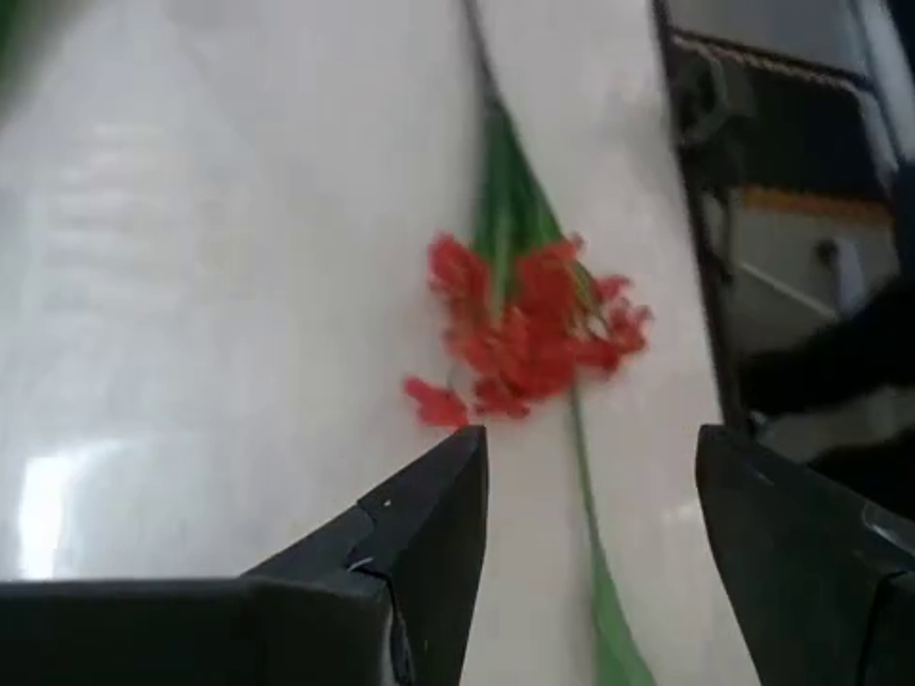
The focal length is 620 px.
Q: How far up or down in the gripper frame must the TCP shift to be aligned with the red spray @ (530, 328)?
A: It's 3.7 cm down.
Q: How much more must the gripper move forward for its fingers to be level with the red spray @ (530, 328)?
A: 18.7 cm more.
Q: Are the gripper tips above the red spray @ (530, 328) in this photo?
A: No.
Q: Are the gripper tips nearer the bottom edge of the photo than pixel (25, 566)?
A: No.
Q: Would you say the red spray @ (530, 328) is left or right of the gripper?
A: My answer: left.
